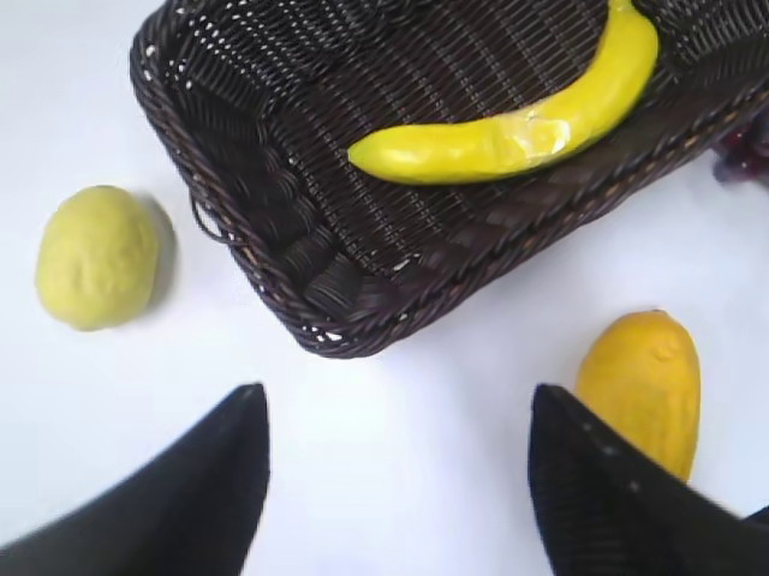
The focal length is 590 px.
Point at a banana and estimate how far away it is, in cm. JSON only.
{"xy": [518, 127], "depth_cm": 31.6}
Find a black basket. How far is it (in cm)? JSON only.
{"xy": [276, 227], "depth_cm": 31.1}
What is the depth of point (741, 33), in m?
0.292
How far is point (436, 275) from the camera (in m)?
0.272
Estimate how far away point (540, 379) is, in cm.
35.8
